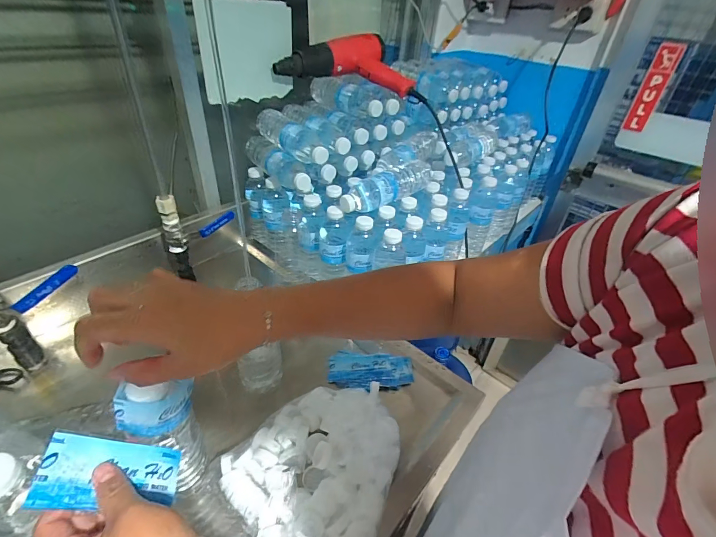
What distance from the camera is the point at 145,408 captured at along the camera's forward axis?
1.008 feet

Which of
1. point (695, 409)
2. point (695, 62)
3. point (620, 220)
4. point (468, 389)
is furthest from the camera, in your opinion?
point (695, 62)

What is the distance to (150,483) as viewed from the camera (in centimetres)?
28.3

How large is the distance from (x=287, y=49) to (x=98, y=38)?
1.223ft

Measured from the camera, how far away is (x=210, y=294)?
11.10 inches

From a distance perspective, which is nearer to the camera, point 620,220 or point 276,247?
point 620,220

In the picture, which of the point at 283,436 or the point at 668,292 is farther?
the point at 283,436

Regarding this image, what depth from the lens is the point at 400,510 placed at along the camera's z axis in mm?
442

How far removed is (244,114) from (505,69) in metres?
0.872

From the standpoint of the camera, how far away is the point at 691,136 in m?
0.980

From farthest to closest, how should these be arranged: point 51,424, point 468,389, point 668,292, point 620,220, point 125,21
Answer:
point 125,21, point 468,389, point 51,424, point 620,220, point 668,292

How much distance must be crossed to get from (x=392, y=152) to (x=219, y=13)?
442mm

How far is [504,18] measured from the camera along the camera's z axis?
3.495ft

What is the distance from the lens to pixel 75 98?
697 millimetres

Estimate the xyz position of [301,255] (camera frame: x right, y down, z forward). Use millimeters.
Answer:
(-119, -27, 760)

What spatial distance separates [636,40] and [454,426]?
1.103 metres

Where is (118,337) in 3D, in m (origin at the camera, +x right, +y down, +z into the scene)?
(-0.169, 0.048, 0.251)

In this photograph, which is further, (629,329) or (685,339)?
(629,329)

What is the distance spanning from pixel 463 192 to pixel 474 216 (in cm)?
11.1

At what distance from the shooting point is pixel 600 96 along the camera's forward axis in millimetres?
1012

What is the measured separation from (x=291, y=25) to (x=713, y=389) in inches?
34.68

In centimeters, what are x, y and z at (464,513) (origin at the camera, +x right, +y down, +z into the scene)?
(8.0, 18.4, 26.9)

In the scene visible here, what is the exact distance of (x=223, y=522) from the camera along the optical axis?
1.363 feet
